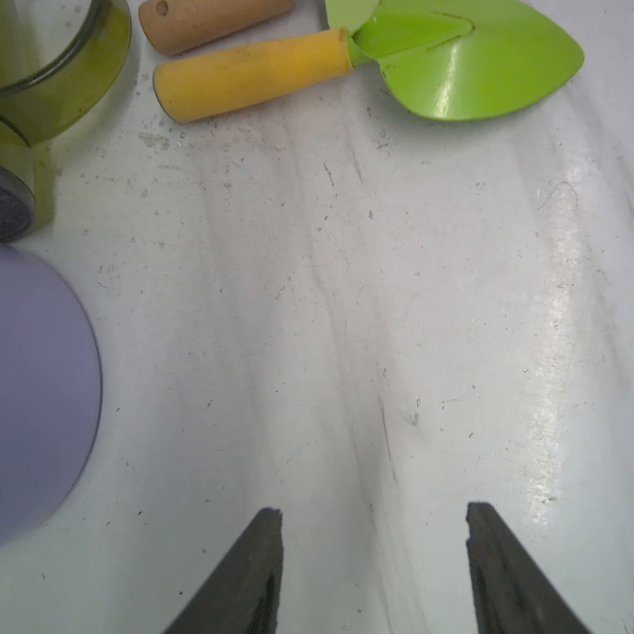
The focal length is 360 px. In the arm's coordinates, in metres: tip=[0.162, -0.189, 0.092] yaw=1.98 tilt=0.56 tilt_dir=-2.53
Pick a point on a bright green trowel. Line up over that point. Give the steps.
Bright green trowel: pixel (472, 58)
Spot straight below the gripper: (379, 443)
Gap right in the image ≈ 0.043 m
Gap up in the image ≈ 0.160 m
Image right, in the arm's axes = (cos(yaw), sin(yaw)) = (cos(1.98), sin(1.98)) = (-0.398, 0.917)
Image up, in the arm's axes = (-sin(yaw), cos(yaw)) = (-0.917, -0.398)
Move = gap right × image right + gap up × image up = 0.043 × (-0.398, 0.917) + 0.160 × (-0.917, -0.398) = (-0.164, -0.024) m
Goal = tip + move = (0.162, -0.189) + (-0.164, -0.024) = (-0.002, -0.213) m
Length of the move = √((-0.164)² + (-0.024)²) = 0.166 m
Lined up to begin with (within 0.02 m)? 0.166 ≥ 0.02, so no
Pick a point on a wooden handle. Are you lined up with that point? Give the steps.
Wooden handle: pixel (208, 84)
Spot straight below the gripper: (379, 443)
Gap right in the image ≈ -0.077 m
Gap up in the image ≈ 0.158 m
Image right, in the arm's axes = (cos(yaw), sin(yaw)) = (cos(1.98), sin(1.98)) = (-0.398, 0.917)
Image up, in the arm's axes = (-sin(yaw), cos(yaw)) = (-0.917, -0.398)
Move = gap right × image right + gap up × image up = -0.077 × (-0.398, 0.917) + 0.158 × (-0.917, -0.398) = (-0.114, -0.133) m
Goal = tip + move = (0.162, -0.189) + (-0.114, -0.133) = (0.048, -0.322) m
Length of the move = √((-0.114)² + (-0.133)²) = 0.175 m
Lined up (within 0.02 m)? 0.175 ≥ 0.02, so no
